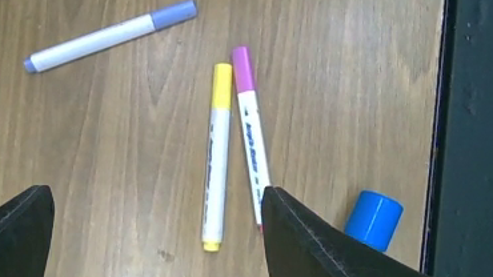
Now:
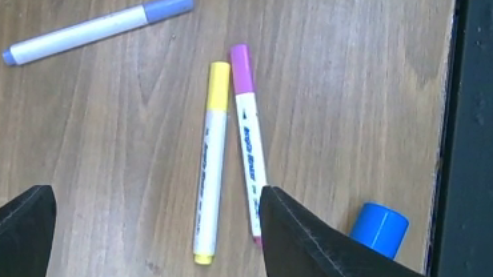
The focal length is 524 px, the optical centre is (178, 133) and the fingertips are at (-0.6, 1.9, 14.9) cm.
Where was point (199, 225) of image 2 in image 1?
[206, 215]
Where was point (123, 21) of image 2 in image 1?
[132, 29]
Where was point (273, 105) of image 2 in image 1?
[274, 102]
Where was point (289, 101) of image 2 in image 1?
[289, 98]
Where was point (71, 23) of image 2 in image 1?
[85, 32]
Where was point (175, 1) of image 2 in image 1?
[180, 9]
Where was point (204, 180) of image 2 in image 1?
[210, 173]
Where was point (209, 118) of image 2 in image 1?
[213, 116]
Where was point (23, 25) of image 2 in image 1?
[42, 36]
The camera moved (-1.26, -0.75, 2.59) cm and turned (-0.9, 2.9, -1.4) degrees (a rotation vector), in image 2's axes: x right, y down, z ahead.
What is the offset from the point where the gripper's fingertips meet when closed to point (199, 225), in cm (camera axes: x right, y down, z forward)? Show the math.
Match in image 1: (206, 215)
Lens distortion: small
With the camera's turn undone = (206, 215) rotated by (0.9, -2.9, 1.4) degrees = (178, 207)
Shift in x = 178 - 199 = -21 px
Pixels from centre = 178 - 178 = 0 px
Depth = (focal length · move right - pixels from centre · move ahead) / shift = (524 · (-1.26) - 0 · 2.59) / (-21) = (-660.24 - 0) / (-21) = -660.24 / (-21) = 31.4 cm
Right of the camera = (x - centre x) · depth / focal length = (199 - 178) · 31.4 / 524 = 1.3 cm
Down from the camera = (y - centre y) · depth / focal length = (225 - 133) · 31.4 / 524 = 5.5 cm
Offset = (right, down, depth) - fingertips = (1.3, 5.5, 31.4) - (-0.6, 1.9, 14.9) = (1.9, 3.6, 16.5) cm
Between the fingers? no
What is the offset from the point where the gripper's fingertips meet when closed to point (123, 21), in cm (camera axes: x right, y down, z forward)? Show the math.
Match in image 1: (132, 29)
Lens distortion: small
With the camera's turn undone = (132, 29) rotated by (0.9, -2.9, 1.4) degrees = (108, 18)
Shift in x = 108 - 123 = -15 px
Pixels from centre = 108 - 178 = -70 px
Depth = (focal length · move right - pixels from centre · move ahead) / shift = (524 · (-1.26) - (-70) · 2.59) / (-15) = (-660.24 - (-181.3)) / (-15) = -478.94 / (-15) = 31.9 cm
Right of the camera = (x - centre x) · depth / focal length = (123 - 178) · 31.9 / 524 = -3.3 cm
Down from the camera = (y - centre y) · depth / focal length = (21 - 133) · 31.9 / 524 = -6.8 cm
Offset = (right, down, depth) - fingertips = (-3.3, -6.8, 31.9) - (-0.6, 1.9, 14.9) = (-2.7, -8.7, 17.0) cm
Between the fingers? no
